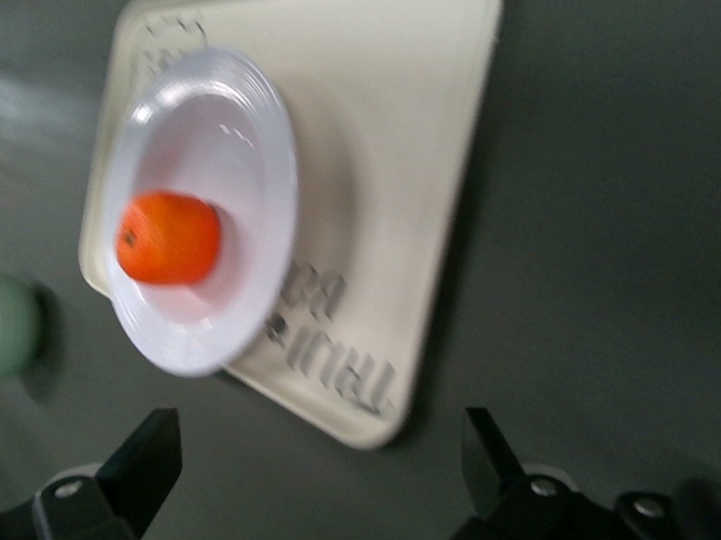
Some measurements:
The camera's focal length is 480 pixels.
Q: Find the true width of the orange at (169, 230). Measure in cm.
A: approximately 6.7cm
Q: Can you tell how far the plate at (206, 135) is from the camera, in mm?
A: approximately 366mm
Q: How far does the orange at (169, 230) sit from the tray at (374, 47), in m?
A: approximately 0.173m
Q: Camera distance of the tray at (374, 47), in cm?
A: approximately 28.1cm
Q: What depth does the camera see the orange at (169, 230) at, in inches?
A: approximately 12.5in
